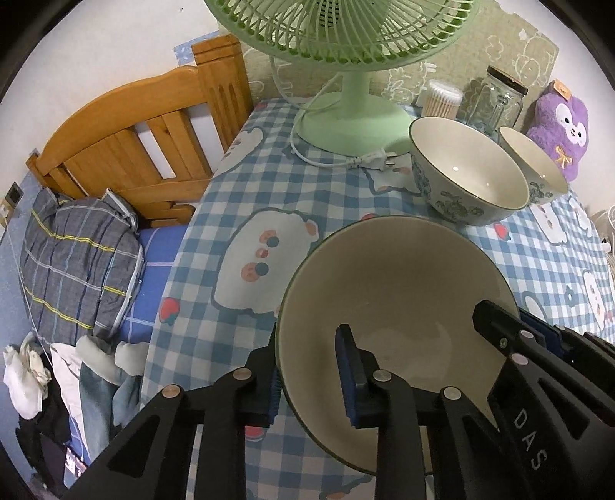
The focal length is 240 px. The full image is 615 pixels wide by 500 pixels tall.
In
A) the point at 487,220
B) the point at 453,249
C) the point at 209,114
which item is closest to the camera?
the point at 453,249

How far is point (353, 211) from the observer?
208mm

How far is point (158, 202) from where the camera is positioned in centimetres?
57.1

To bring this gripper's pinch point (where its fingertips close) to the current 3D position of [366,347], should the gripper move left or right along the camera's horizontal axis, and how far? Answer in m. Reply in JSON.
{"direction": "right", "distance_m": 0.035}

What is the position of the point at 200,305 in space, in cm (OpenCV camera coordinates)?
(-8.6, 2.9, 17.0)

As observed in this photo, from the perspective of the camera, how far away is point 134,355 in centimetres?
30.8

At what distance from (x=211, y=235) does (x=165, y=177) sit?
0.476 meters

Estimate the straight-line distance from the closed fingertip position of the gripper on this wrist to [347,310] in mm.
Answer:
25

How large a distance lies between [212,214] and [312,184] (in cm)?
10.3

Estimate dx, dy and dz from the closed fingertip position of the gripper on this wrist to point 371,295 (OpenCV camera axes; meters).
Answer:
(0.037, -0.019, 0.010)

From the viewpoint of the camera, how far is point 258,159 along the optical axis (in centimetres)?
24.5

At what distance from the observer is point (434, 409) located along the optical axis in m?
0.061

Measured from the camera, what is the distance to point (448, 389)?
0.064 meters

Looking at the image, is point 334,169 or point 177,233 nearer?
point 334,169

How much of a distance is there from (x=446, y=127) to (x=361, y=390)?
24.6cm

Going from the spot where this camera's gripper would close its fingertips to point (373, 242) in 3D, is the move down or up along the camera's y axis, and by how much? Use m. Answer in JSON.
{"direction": "up", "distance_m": 0.049}

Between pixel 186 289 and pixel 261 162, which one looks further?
pixel 261 162

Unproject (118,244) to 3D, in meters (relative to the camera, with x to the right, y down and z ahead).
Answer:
(-0.515, -0.065, 0.477)

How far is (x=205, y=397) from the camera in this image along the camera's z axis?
2.71 inches

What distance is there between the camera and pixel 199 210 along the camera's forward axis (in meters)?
0.214

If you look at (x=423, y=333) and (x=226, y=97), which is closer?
(x=423, y=333)

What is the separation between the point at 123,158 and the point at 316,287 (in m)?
0.630

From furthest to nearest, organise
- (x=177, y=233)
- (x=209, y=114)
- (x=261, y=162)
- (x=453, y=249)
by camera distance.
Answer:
(x=177, y=233), (x=209, y=114), (x=261, y=162), (x=453, y=249)

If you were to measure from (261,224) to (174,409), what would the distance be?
16.9 cm

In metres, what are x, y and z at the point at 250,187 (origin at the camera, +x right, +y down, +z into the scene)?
(-0.061, -0.082, 0.224)

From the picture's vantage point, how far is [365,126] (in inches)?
9.59

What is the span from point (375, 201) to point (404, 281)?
0.104 meters
